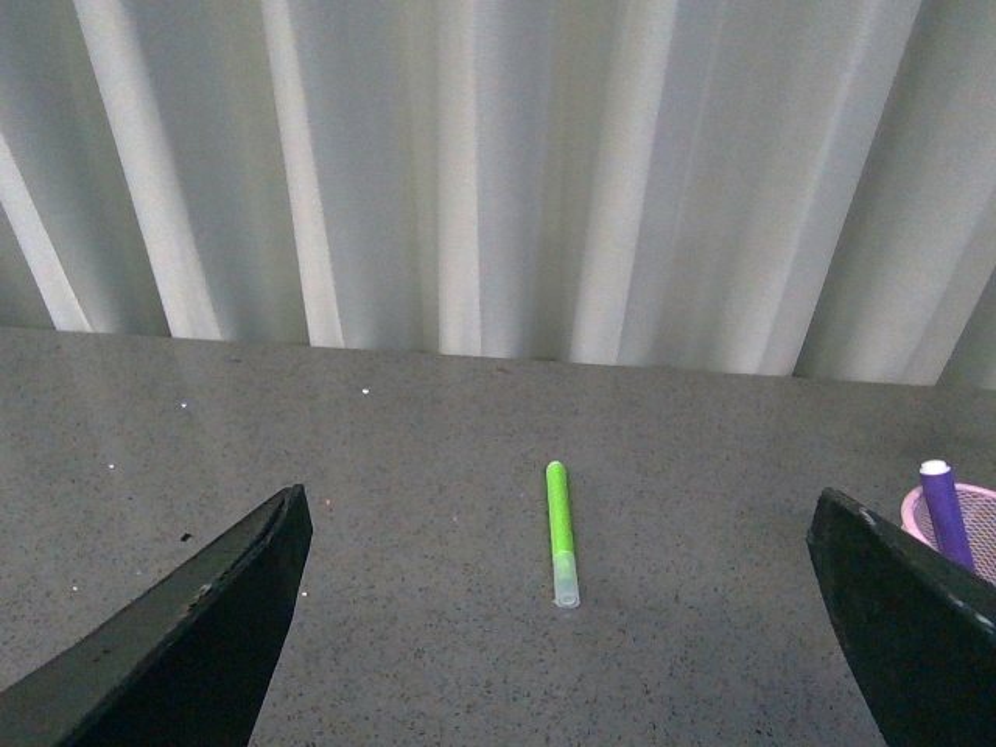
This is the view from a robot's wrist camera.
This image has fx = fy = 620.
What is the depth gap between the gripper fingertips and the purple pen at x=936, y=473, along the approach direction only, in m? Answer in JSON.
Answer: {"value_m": 0.207}
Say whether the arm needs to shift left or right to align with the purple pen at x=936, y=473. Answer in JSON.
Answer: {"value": "right"}
